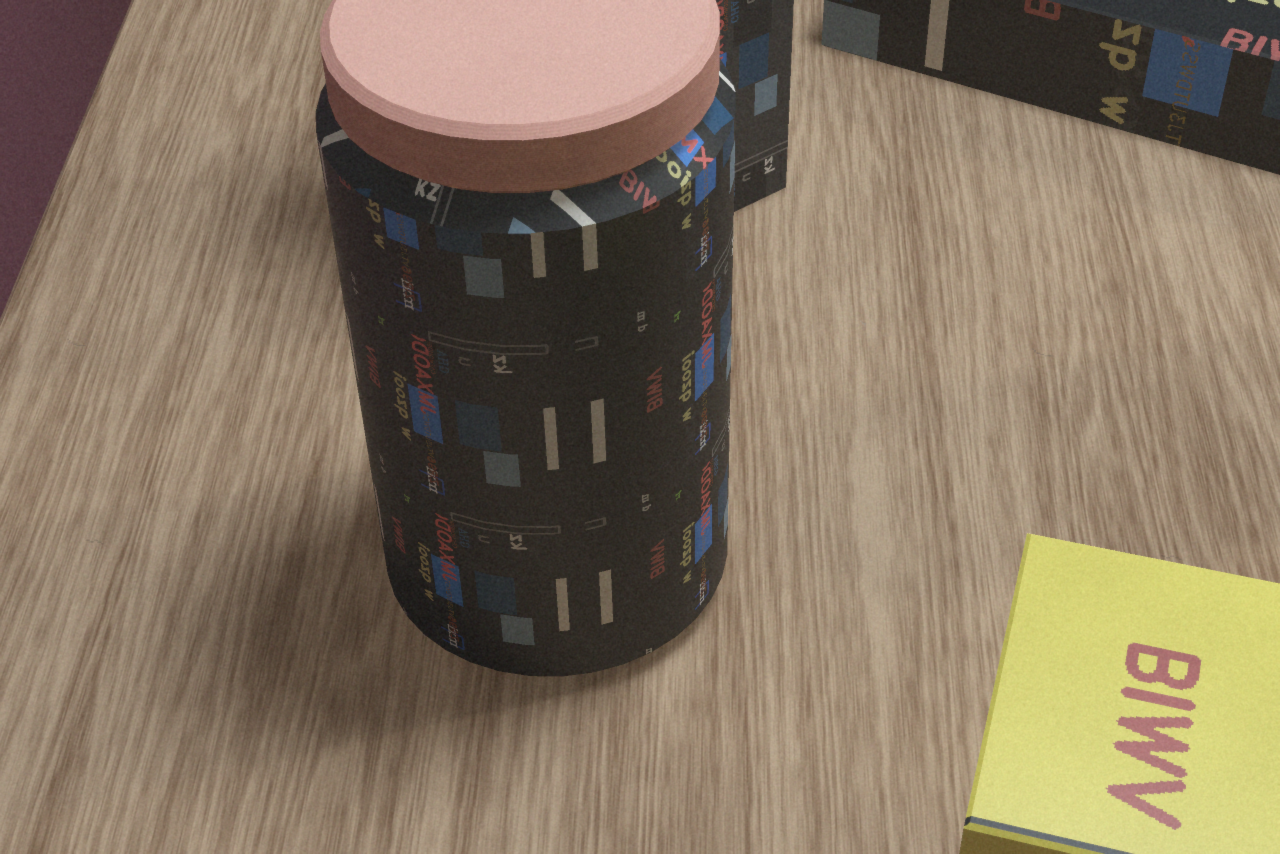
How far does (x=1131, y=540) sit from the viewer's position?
0.47 metres

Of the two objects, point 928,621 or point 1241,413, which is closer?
point 928,621

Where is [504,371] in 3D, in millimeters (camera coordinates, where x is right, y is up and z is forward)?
(-26, 11, 374)

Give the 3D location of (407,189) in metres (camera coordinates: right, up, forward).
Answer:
(-0.042, 0.043, 0.355)

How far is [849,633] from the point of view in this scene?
453mm

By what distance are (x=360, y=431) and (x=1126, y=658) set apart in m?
0.24

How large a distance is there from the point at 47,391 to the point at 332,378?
75 millimetres

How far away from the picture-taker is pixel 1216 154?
0.58 metres

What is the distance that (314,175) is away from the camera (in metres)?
0.58

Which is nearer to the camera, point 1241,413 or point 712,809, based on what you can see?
point 712,809

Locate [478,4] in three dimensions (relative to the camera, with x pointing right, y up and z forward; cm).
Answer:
(-3.0, 8.0, 36.8)

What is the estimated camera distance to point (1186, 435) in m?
0.50

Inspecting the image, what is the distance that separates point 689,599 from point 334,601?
0.283ft

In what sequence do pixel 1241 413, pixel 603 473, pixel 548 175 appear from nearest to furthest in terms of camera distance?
1. pixel 548 175
2. pixel 603 473
3. pixel 1241 413

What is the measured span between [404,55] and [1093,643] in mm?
160

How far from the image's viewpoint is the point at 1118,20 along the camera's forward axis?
0.57m

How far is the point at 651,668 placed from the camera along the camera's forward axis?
0.45 metres

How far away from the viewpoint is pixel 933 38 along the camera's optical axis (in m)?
0.60

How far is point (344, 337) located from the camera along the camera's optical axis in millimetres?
531

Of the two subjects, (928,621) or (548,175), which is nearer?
(548,175)

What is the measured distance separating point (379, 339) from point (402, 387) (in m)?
0.01

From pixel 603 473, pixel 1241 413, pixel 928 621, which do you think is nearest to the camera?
pixel 603 473

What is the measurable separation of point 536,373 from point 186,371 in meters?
0.18
